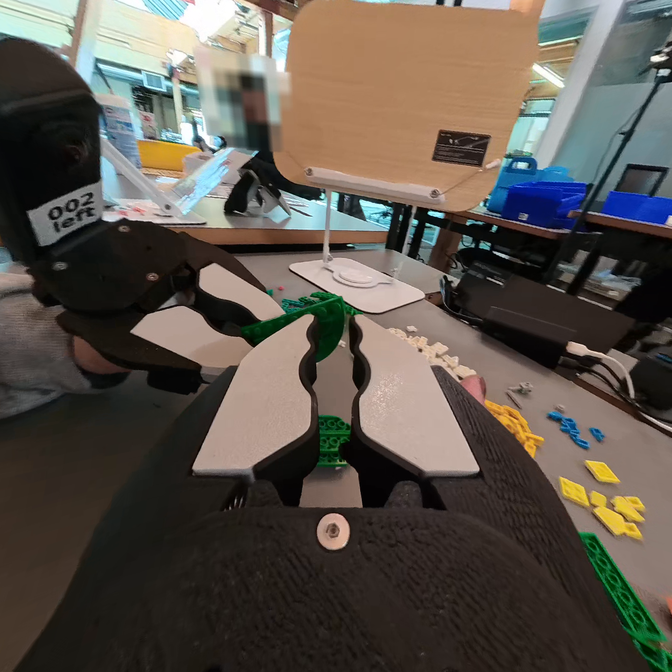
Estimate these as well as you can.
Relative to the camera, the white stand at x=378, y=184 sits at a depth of 40.8 centimeters.
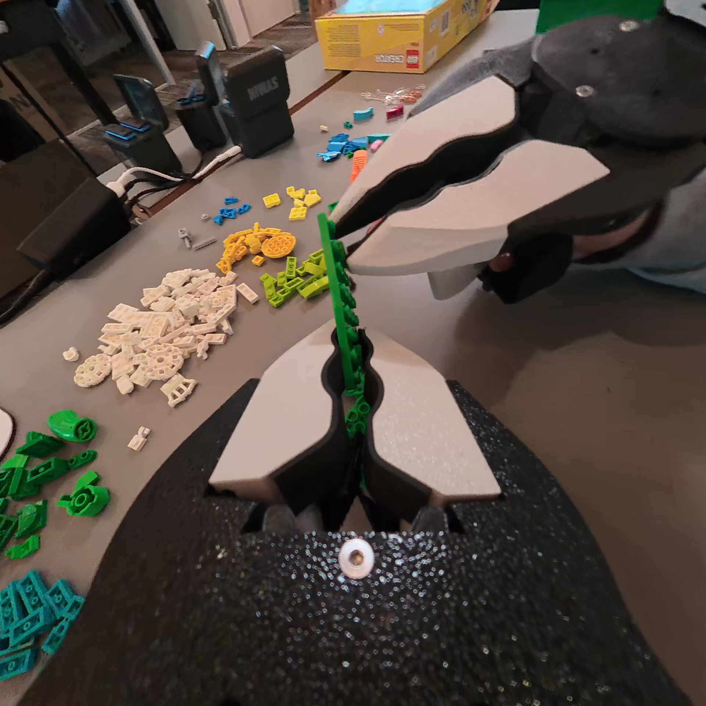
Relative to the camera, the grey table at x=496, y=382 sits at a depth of 18.1 centimeters.
